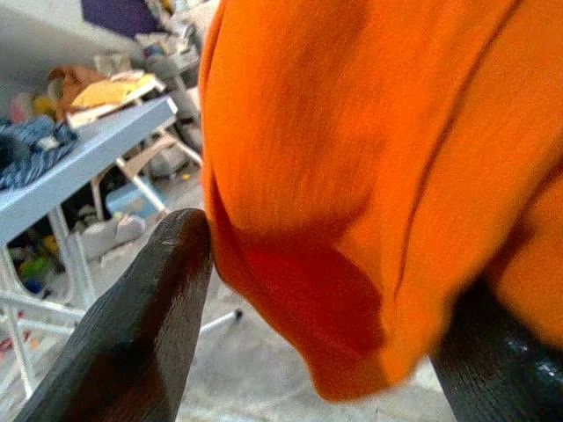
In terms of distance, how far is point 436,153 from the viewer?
0.06m

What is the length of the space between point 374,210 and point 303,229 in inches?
0.64

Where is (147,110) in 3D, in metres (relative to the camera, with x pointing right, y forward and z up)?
(-0.309, 0.796, 0.221)

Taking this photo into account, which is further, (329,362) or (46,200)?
(46,200)

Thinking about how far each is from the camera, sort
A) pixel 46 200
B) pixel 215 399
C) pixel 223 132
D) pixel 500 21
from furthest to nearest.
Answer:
1. pixel 215 399
2. pixel 46 200
3. pixel 223 132
4. pixel 500 21

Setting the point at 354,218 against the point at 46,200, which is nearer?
the point at 354,218

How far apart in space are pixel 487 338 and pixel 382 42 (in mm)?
55

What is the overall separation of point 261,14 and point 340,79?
0.062 ft

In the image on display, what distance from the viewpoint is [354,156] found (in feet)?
0.23

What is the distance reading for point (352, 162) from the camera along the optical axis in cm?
7.0

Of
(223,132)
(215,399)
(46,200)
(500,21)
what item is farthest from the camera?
(215,399)

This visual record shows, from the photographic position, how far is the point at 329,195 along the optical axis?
7.3 cm

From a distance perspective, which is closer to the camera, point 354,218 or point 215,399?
point 354,218

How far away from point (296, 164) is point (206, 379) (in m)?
1.00

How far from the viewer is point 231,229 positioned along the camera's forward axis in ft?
0.28

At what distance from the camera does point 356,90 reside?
0.07 m

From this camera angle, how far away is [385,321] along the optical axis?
0.08 meters

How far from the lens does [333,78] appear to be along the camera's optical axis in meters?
0.07

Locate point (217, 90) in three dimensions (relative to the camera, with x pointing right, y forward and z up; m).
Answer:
(-0.014, 0.076, 0.025)

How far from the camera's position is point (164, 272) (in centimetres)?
6.8

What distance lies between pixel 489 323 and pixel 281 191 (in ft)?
0.15

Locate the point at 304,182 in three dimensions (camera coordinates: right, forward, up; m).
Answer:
(0.004, 0.072, 0.005)

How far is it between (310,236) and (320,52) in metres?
0.04
